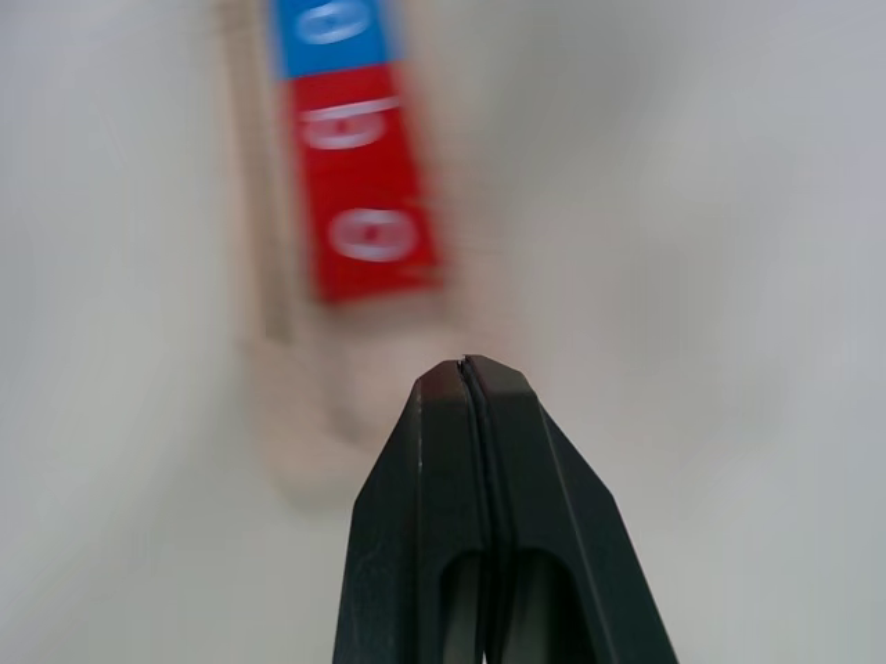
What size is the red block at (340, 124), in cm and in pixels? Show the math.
Physical span ~ 3.1 cm
Edges: (292, 132), (402, 115)
Span in pixels = sqrt((402 - 292)**2 + (132 - 115)**2) = 111 px
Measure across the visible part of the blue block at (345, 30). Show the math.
Physical span ~ 3.1 cm
Edges: (277, 39), (383, 25)
Span in pixels = sqrt((383 - 277)**2 + (39 - 25)**2) = 107 px
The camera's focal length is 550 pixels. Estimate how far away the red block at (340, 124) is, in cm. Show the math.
Distance = focal length * physical span / span in pixels = 550 * 3.1 / 111 = 15.4 cm
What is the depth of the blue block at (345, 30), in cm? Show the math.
Distance = focal length * physical span / span in pixels = 550 * 3.1 / 107 = 15.9 cm
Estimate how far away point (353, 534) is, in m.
0.062
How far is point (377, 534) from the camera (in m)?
0.061
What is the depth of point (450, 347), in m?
0.140
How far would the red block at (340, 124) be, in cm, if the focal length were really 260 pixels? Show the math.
Distance = focal length * physical span / span in pixels = 260 * 3.1 / 111 = 7.3 cm
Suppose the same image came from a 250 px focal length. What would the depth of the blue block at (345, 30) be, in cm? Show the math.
Distance = focal length * physical span / span in pixels = 250 * 3.1 / 107 = 7.2 cm
